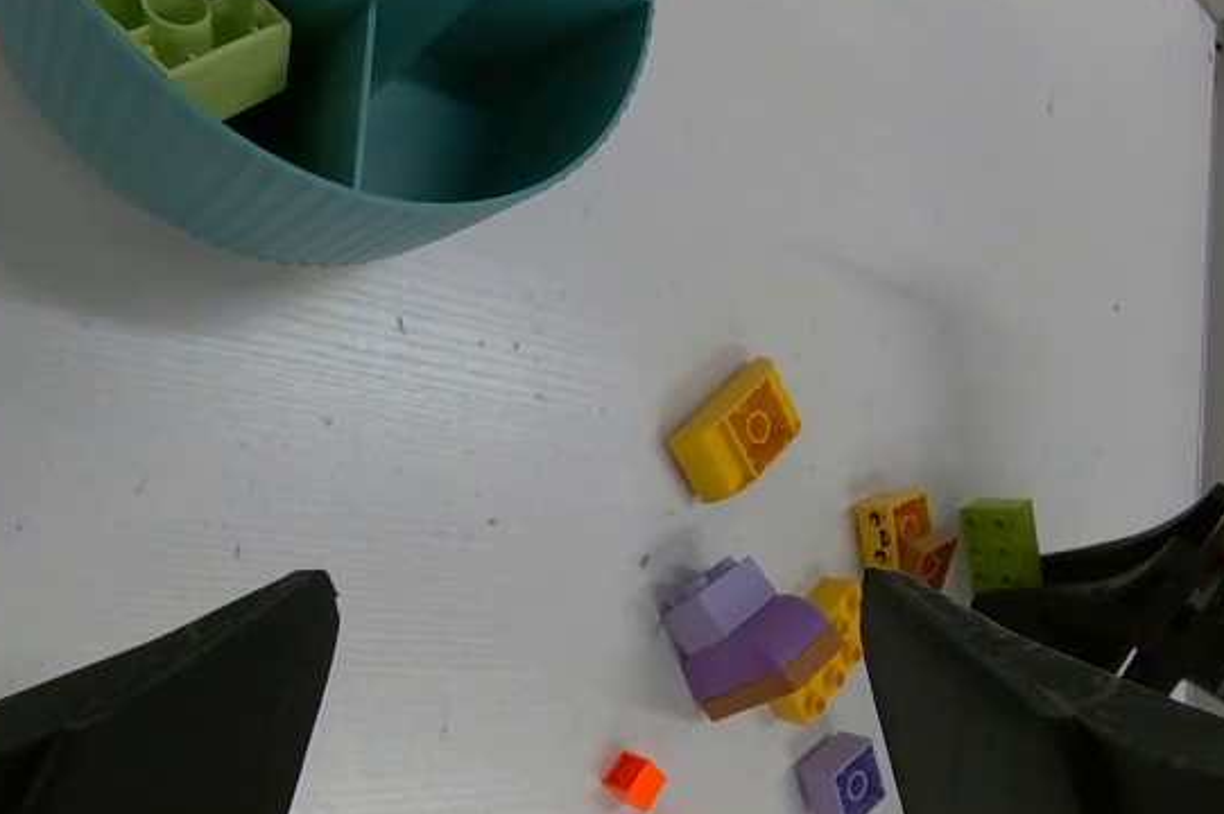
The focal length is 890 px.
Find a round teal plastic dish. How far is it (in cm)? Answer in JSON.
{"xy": [462, 71], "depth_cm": 27.3}
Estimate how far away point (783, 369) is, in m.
0.40
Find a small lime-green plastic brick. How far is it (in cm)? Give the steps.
Pixel: (998, 525)
Endpoints: (996, 500), (1006, 588)
Apparent size = √((1006 − 996)² + (588 − 500)²) = 89 px
Actual size ≈ 4.8 cm
Distance = focal length × actual size / apparent size = 890 × 4.8 / 89 = 48.0 cm
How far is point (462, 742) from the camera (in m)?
0.30
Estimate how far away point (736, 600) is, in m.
0.34
